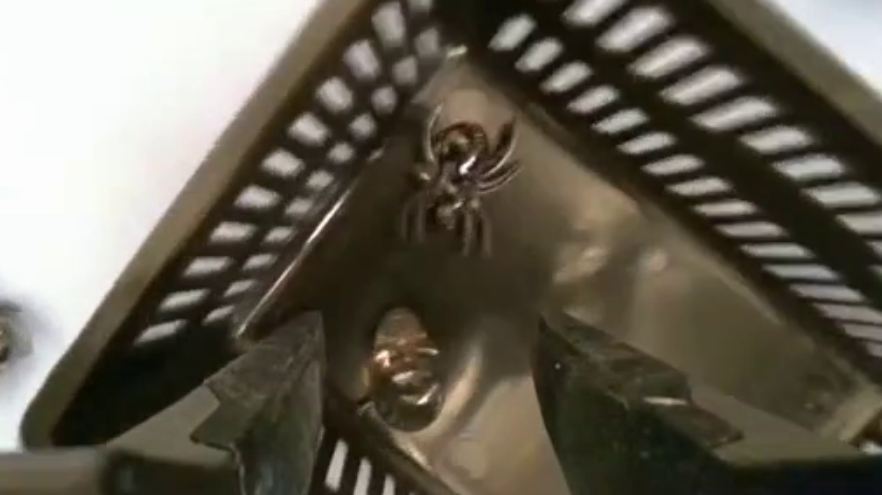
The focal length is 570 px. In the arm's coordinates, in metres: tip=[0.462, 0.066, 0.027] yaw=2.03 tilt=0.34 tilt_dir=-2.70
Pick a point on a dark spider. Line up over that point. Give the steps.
Dark spider: pixel (466, 168)
Where the gripper would land: (411, 326)
Gap right in the image ≈ 0.012 m
Gap up in the image ≈ 0.035 m
Image right, in the arm's axes = (cos(yaw), sin(yaw)) = (cos(2.03), sin(2.03)) = (-0.443, 0.896)
Image up, in the arm's axes = (-sin(yaw), cos(yaw)) = (-0.896, -0.443)
Move = gap right × image right + gap up × image up = 0.012 × (-0.443, 0.896) + 0.035 × (-0.896, -0.443) = (-0.037, -0.005) m
New position = tip + move = (0.462, 0.066) + (-0.037, -0.005) = (0.425, 0.061) m
Length of the move = √((-0.037)² + (-0.005)²) = 0.037 m
Lined up before the move (within 0.02 m)? 0.037 ≥ 0.02, so no
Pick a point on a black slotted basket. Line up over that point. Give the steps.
Black slotted basket: pixel (598, 21)
Where the gripper would land: (411, 326)
Gap right in the image ≈ 0.027 m
Gap up in the image ≈ 0.055 m
Image right, in the arm's axes = (cos(yaw), sin(yaw)) = (cos(2.03), sin(2.03)) = (-0.443, 0.896)
Image up, in the arm's axes = (-sin(yaw), cos(yaw)) = (-0.896, -0.443)
Move = gap right × image right + gap up × image up = 0.027 × (-0.443, 0.896) + 0.055 × (-0.896, -0.443) = (-0.061, 0.000) m
New position = tip + move = (0.462, 0.066) + (-0.061, 0.000) = (0.401, 0.066) m
Length of the move = √((-0.061)² + 0.000²) = 0.061 m
Lined up before the move (within 0.02 m)? 0.061 ≥ 0.02, so no
